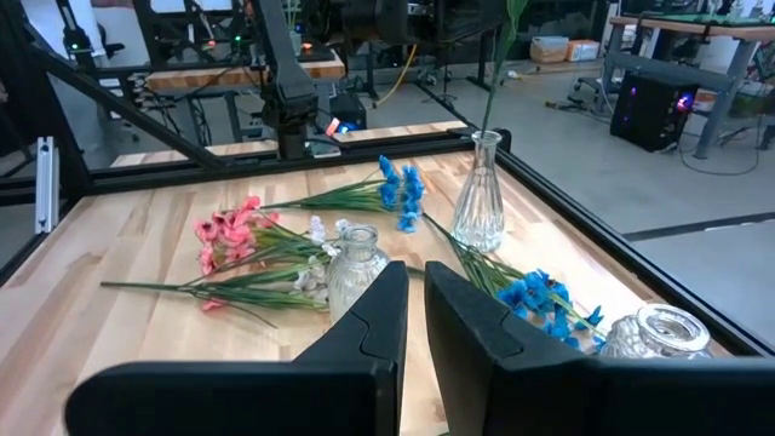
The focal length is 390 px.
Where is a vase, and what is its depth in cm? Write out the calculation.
Location: (477, 224)
Endpoints: (477, 132), (477, 248)
Apparent span = 248 − 132 = 116 px
Real span ≈ 12.7 cm
Depth = focal length × real span ÷ apparent span = 390 × 12.7 ÷ 116 = 42.7 cm
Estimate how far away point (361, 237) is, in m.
0.302
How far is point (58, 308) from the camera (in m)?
0.395
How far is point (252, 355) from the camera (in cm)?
34.7
